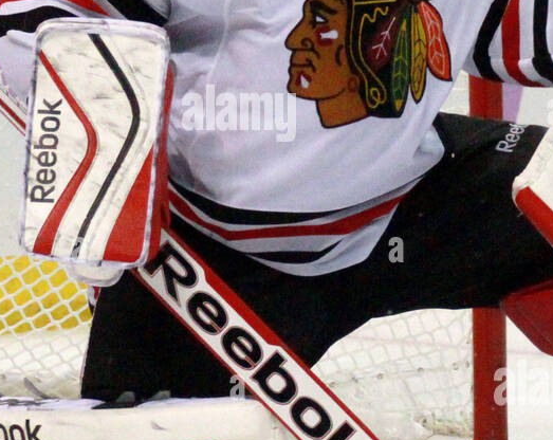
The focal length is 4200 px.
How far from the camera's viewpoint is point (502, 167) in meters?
5.00

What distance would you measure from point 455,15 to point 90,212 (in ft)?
2.39

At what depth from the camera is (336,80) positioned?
470 centimetres

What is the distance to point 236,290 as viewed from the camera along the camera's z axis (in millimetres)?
4876

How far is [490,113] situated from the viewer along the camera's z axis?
5.98 metres

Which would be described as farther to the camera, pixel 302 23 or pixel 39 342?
pixel 39 342

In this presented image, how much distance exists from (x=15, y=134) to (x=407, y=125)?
279 cm

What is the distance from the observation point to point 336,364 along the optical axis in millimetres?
6950

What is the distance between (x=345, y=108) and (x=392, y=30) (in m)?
0.10

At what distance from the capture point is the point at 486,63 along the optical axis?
5028 millimetres

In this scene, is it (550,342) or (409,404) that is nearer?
(550,342)

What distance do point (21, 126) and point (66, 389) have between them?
54.5 inches

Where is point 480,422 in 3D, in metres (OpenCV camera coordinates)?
(0.29, 0.29, 5.94)

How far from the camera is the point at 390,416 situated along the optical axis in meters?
6.24

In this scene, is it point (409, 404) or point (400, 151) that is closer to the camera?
point (400, 151)

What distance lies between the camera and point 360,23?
185 inches

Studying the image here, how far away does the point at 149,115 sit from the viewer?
4365 mm

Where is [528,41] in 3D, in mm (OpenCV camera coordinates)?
(291, -206, 4864)

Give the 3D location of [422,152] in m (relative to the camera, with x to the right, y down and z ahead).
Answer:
(0.17, -0.08, 4.97)

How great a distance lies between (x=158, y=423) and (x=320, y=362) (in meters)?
2.52

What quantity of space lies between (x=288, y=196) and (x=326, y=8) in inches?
8.8
